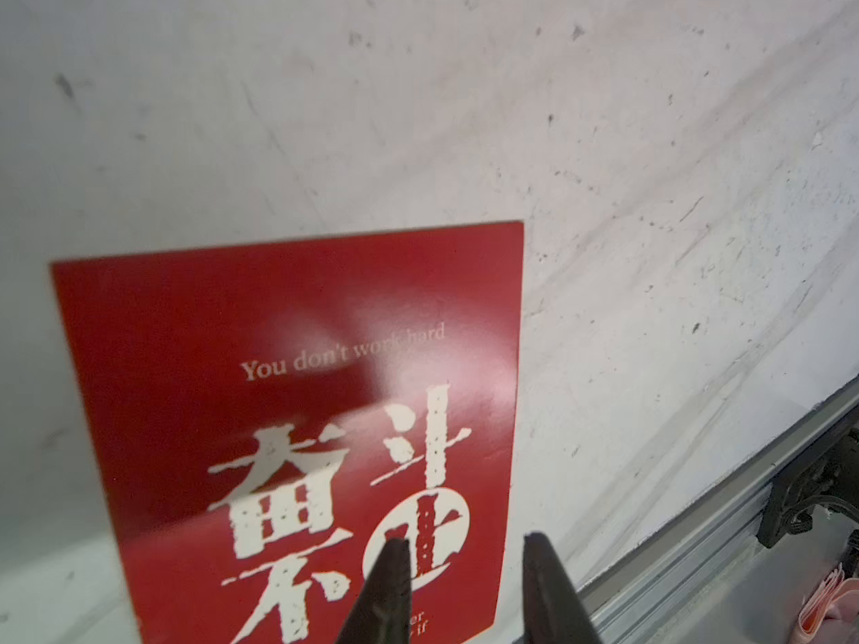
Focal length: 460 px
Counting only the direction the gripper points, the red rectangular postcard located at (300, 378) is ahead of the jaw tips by 2.2 cm.
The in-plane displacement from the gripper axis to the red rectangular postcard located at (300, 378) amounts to 3.5 cm left and 2.5 cm up.
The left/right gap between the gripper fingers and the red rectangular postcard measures 3.5 cm left.
